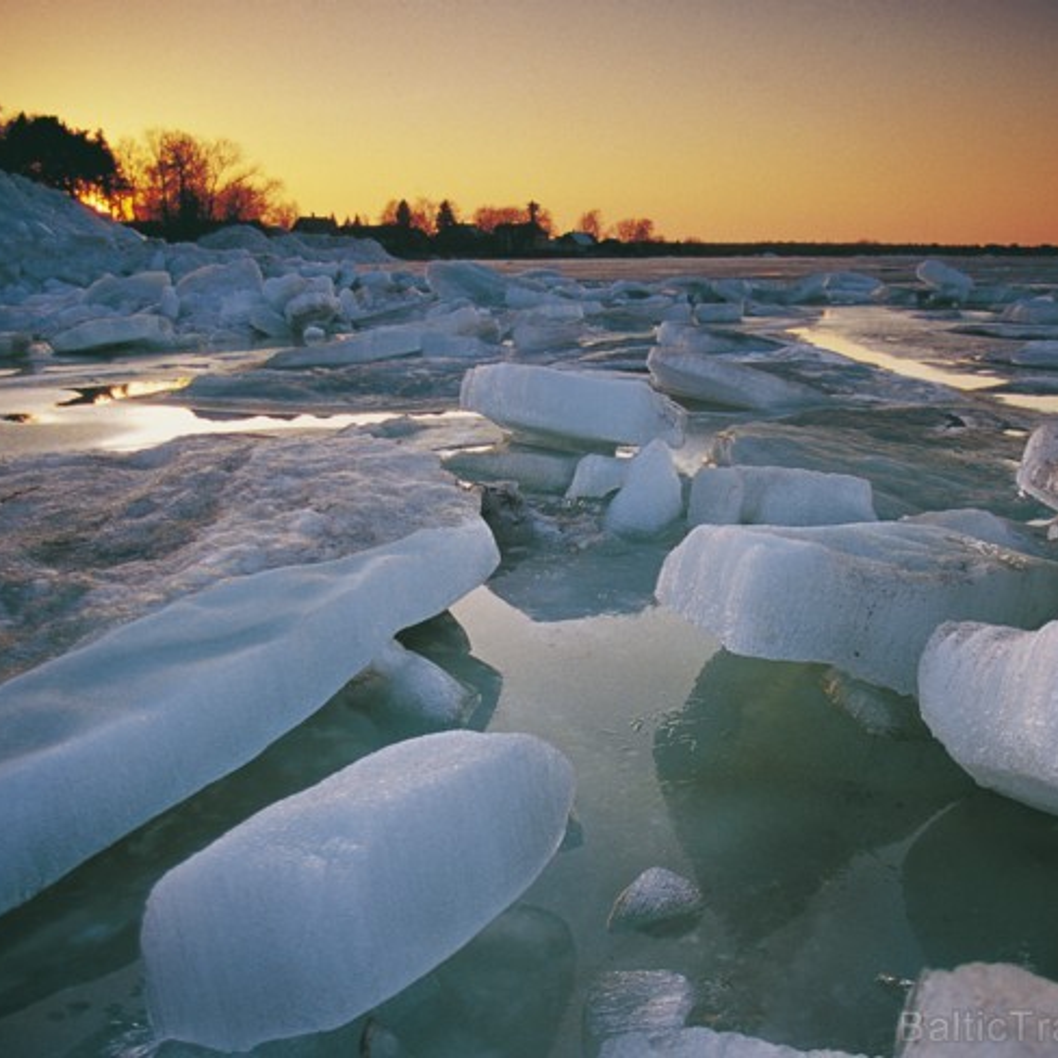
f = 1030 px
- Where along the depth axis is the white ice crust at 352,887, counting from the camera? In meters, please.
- approximately 1.48 m
